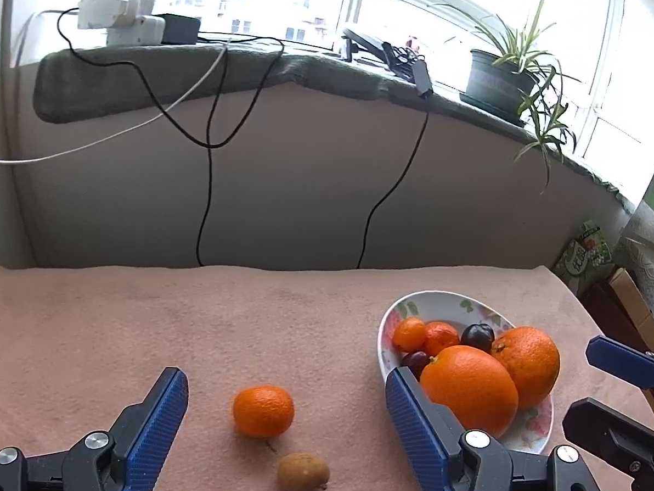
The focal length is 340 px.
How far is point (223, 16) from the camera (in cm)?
84.5
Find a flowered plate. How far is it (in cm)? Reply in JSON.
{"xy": [437, 297], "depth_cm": 29.4}
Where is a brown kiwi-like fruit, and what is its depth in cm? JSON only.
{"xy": [303, 473], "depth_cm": 16.5}
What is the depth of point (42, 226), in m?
0.379
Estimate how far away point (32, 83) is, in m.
0.255
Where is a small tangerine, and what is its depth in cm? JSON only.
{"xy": [264, 411], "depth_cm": 18.4}
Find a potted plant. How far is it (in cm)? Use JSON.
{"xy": [508, 78], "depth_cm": 42.1}
